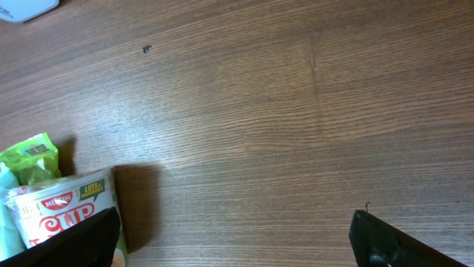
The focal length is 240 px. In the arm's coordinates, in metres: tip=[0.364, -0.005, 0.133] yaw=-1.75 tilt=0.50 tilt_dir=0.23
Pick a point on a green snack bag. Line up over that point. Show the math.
Green snack bag: pixel (30, 158)
Going straight down, the gripper lands at: (266, 172)
Gap right in the picture ≈ -0.276 m
Gap up in the picture ≈ 0.009 m
Picture right, in the arm's axes = (cos(yaw), sin(yaw)) = (cos(-1.75), sin(-1.75)) = (-0.178, -0.984)
Picture up, in the arm's axes = (-sin(yaw), cos(yaw)) = (0.984, -0.178)
Move = gap right * picture right + gap up * picture up = -0.276 * (-0.178, -0.984) + 0.009 * (0.984, -0.178) = (0.058, 0.270) m
New position = tip + move = (0.364, -0.005) + (0.058, 0.270) = (0.422, 0.265) m
Distance to move = sqrt(0.058^2 + 0.270^2) = 0.276 m
Lined up to begin with (within 0.02 m)? 0.276 >= 0.02, so no
